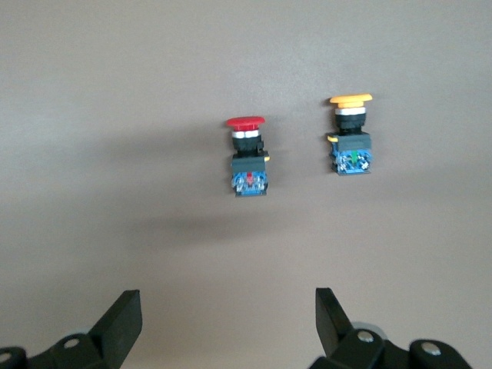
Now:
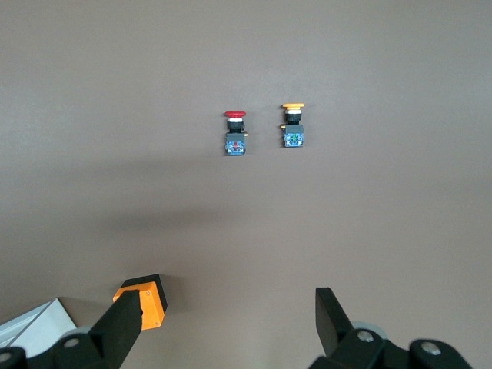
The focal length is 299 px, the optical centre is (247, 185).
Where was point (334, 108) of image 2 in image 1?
[421, 98]
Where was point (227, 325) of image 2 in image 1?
out of view
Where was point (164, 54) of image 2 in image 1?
[112, 25]
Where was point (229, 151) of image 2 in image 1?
[239, 190]
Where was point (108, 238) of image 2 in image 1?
[61, 329]
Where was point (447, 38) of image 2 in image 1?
out of view
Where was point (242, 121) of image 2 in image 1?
[259, 134]
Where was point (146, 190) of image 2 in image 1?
[109, 255]
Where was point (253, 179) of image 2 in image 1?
[282, 228]
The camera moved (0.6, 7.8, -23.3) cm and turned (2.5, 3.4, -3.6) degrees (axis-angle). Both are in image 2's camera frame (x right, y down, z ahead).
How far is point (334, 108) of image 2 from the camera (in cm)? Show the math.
Same point in image 1: (421, 98)
Lens distortion: small
With the camera's turn undone = (421, 98) rotated by (-2.5, -3.4, 3.6) degrees = (401, 125)
Shift in x = 401 − 334 = 67 px
Pixels from centre = 401 − 247 = 154 px
Depth = (focal length × move right − pixels from centre × move ahead) / shift = (299 × 0.6 − 154 × (-23.3)) / 67 = (179.4 − (-3588.2)) / 67 = 3767.6 / 67 = 56.2 cm
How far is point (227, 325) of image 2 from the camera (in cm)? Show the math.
Same point in image 1: out of view, so can't triangulate
Estimated depth ≈ 63.2 cm
